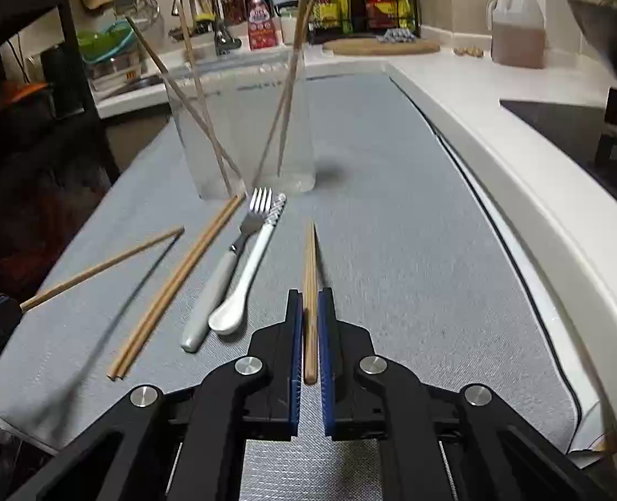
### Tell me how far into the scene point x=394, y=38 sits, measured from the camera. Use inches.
31.7 inches

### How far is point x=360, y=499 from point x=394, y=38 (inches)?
39.9 inches

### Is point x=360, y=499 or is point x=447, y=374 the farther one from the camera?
point x=447, y=374

